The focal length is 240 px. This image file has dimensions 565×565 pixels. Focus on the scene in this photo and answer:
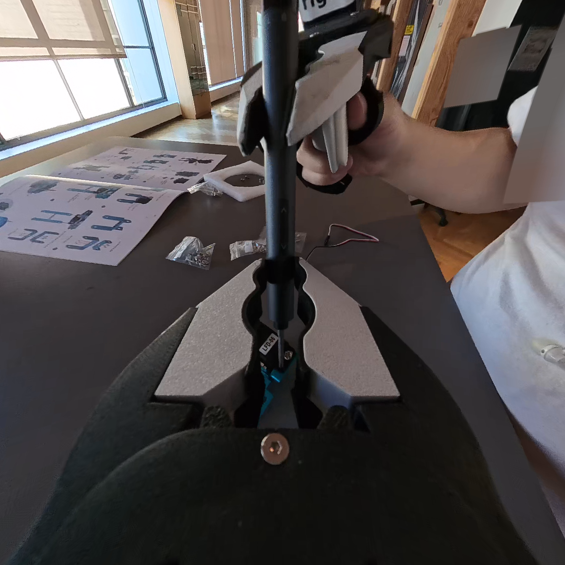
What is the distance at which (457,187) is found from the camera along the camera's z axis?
0.274 meters

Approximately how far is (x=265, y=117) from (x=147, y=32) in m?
6.778

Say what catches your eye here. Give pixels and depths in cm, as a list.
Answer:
- blue bracket [276, 377]: 16.2 cm
- dark electric screwdriver [279, 189]: 11.6 cm
- dark table [75, 321]: 22.6 cm
- small screw [287, 355]: 16.6 cm

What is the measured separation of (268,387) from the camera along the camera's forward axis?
0.613ft

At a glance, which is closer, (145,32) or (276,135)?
(276,135)

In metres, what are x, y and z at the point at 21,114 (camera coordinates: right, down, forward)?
(-3.089, -1.995, 2.826)

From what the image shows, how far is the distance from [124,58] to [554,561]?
6.202 meters

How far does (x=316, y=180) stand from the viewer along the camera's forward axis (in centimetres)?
21.2

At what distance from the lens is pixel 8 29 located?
2.597 meters

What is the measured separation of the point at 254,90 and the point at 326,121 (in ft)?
0.131

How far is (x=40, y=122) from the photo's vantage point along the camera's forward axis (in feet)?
9.893

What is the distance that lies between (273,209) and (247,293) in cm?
4.6

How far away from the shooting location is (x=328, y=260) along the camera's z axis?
0.303 meters

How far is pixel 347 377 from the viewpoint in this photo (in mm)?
68

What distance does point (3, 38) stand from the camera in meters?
2.564

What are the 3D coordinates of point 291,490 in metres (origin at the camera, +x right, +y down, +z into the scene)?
(0.002, 0.039, 0.044)

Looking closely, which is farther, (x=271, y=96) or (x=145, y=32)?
(x=145, y=32)

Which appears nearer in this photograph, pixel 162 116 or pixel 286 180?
pixel 286 180
